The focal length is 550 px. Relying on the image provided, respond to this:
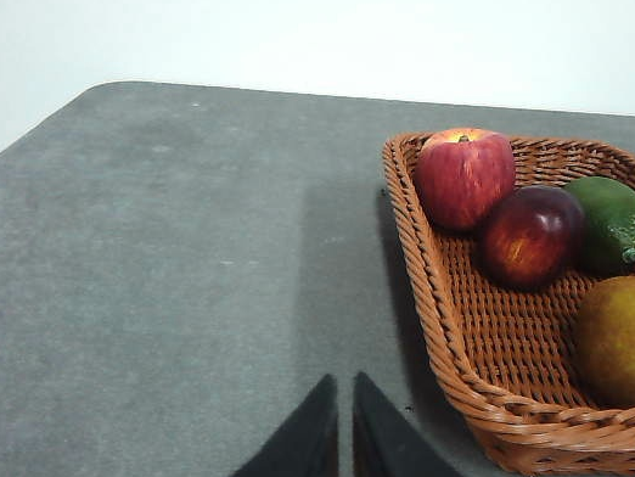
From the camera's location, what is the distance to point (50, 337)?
0.302 metres

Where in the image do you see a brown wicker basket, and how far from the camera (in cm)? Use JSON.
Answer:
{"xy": [439, 284], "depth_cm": 25.2}

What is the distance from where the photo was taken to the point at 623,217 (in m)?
0.335

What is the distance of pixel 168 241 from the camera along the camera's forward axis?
391 millimetres

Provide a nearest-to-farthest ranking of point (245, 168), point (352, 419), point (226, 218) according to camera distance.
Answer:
point (352, 419) → point (226, 218) → point (245, 168)

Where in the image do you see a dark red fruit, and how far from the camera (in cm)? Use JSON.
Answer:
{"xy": [529, 235], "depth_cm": 31.6}

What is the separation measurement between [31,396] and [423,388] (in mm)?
190

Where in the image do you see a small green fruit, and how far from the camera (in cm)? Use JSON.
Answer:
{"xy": [611, 223], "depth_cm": 33.5}

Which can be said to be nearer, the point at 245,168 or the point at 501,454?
the point at 501,454

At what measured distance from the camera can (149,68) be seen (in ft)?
2.284

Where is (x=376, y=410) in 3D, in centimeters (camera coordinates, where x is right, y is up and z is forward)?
(1.1, -3.2, 10.1)

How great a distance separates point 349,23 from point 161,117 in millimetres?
248

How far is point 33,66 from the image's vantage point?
68.9 cm

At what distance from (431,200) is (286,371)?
16.5 centimetres

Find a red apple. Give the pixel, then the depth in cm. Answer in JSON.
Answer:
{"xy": [465, 178], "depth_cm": 36.2}

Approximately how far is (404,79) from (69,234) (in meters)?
0.461

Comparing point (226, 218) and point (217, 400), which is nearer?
point (217, 400)

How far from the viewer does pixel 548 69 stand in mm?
690

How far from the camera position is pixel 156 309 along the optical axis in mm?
325

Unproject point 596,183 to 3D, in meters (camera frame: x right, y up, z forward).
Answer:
(0.188, 0.037, 0.365)

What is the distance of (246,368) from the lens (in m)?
0.288
